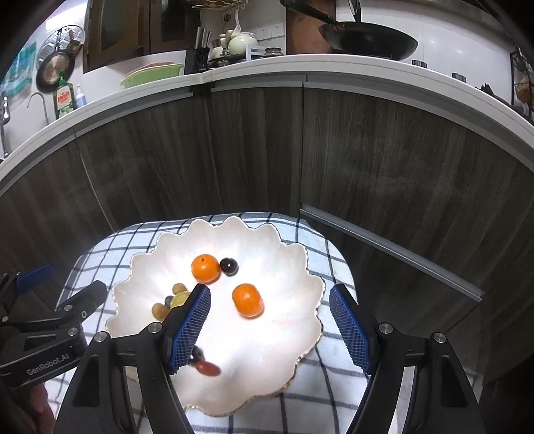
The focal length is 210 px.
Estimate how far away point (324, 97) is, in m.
0.353
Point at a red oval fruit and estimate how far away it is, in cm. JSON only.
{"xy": [206, 368], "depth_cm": 18.6}
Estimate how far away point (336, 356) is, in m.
0.210
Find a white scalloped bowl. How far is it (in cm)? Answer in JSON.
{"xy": [258, 353], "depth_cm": 22.0}
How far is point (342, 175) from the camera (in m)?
0.432
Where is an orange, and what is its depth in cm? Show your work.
Position in the image: (247, 300)
Edges: (235, 306), (260, 295)
Size in the image = sqrt((260 - 235)^2 + (306 - 295)^2) = 27 px
True size ≈ 3.4 cm
Distance = focal length * true size / size in the image = 210 * 3.4 / 27 = 26.4 cm
